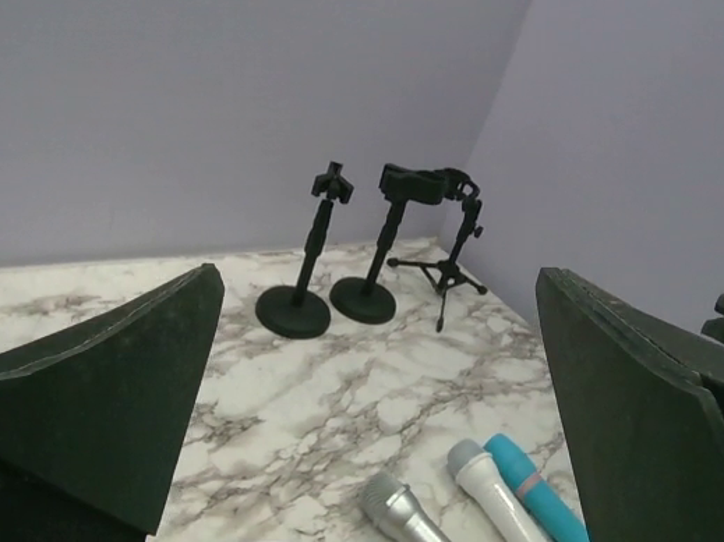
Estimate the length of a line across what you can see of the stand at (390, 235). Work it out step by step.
Physical size ≈ 24.6 cm
Endpoints: (356, 319), (417, 172)
Size in the image = √((417 - 356)² + (319 - 172)²) = 159 px
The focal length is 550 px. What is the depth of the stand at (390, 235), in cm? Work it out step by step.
Distance from the camera = focal length · physical size / size in the image = 550 · 24.6 / 159 = 85.1 cm
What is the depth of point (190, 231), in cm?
83.6
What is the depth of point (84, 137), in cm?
67.5
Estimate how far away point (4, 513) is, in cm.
7.1
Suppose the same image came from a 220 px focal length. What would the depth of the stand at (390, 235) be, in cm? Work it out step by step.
Distance from the camera = focal length · physical size / size in the image = 220 · 24.6 / 159 = 34.0 cm
